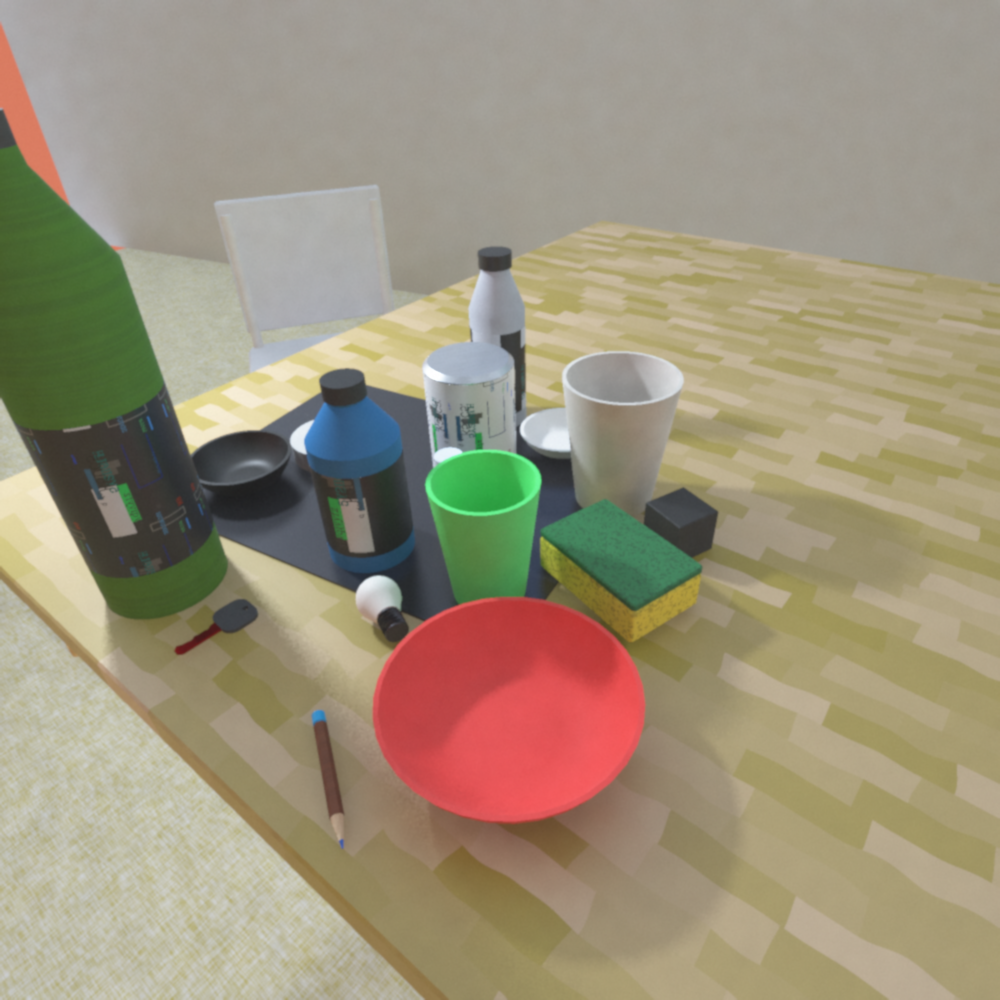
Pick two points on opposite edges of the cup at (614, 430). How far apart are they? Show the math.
Physical size ≈ 7.5 cm
Edge pixels: (567, 423), (667, 439)
Apparent size = √((667 − 567)² + (439 − 423)²) = 101 px
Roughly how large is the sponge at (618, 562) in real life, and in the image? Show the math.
Physical size ≈ 10.3 cm
Edge pixels: (566, 517), (677, 614)
Apparent size = √((677 − 566)² + (614 − 517)²) = 147 px
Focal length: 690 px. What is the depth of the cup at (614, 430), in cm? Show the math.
Distance from the camera = focal length × physical size / apparent size = 690 × 7.5 / 101 = 51.2 cm
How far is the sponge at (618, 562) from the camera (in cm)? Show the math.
Distance from the camera = focal length × physical size / apparent size = 690 × 10.3 / 147 = 48.3 cm
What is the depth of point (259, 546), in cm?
54.9
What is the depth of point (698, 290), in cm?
98.0
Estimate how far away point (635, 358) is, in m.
0.555
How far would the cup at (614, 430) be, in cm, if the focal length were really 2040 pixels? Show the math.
Distance from the camera = focal length × physical size / apparent size = 2040 × 7.5 / 101 = 151.5 cm
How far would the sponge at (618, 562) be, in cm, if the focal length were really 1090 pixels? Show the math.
Distance from the camera = focal length × physical size / apparent size = 1090 × 10.3 / 147 = 76.4 cm
